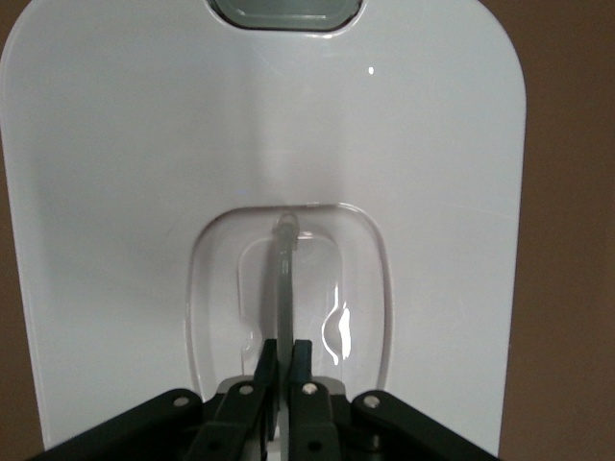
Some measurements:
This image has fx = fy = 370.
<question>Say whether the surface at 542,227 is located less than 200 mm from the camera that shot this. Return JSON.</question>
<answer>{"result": false}</answer>
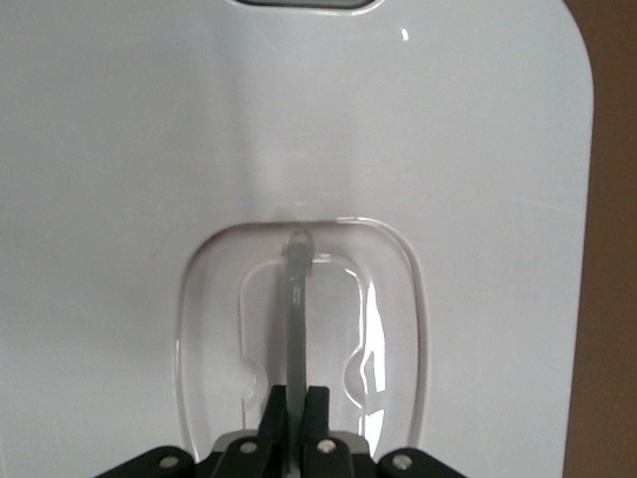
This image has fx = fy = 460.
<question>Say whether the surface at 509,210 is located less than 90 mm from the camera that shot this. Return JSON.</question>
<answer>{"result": false}</answer>
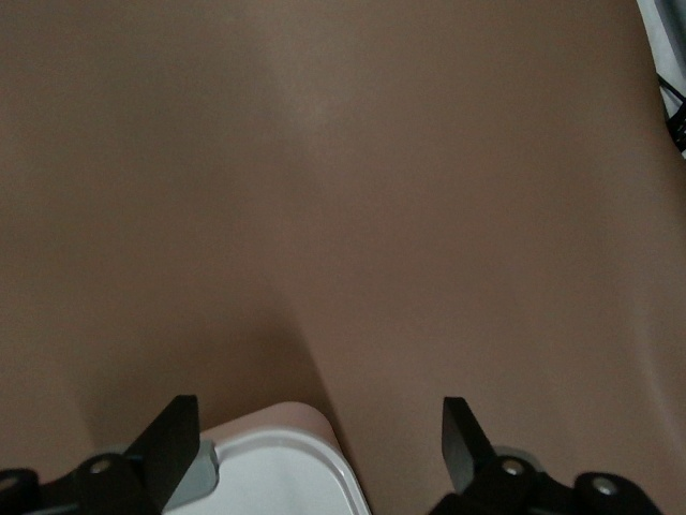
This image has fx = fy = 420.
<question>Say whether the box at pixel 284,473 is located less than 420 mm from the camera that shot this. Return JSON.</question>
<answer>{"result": true}</answer>
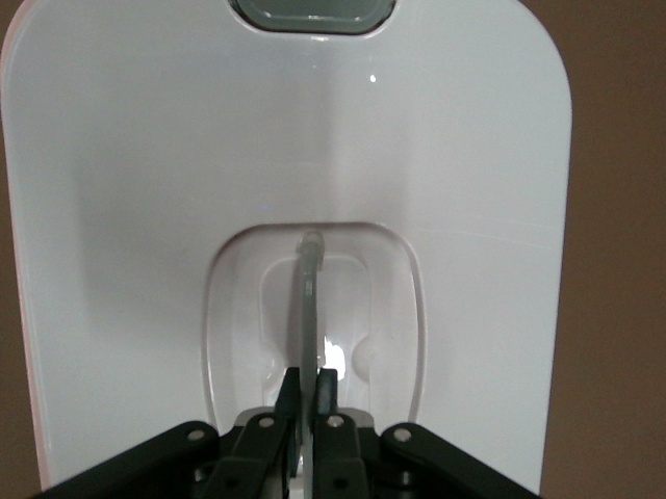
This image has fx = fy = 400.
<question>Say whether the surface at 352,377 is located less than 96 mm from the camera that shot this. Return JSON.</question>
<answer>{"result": false}</answer>
